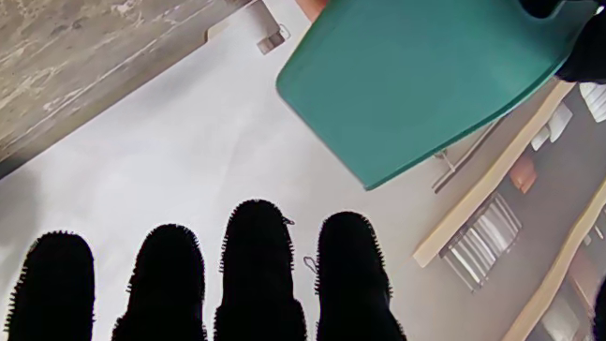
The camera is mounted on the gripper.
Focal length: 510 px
(1) Is point [586, 308] more than 520 millimetres from where the picture was taken? (Y/N)
Solution: Y.
(2) Say how far point [100, 40] is from point [586, 308].
Solution: 885 millimetres.
(3) From where the camera stands, is point [395, 114] or point [597, 95] closer?
Solution: Point [395, 114].
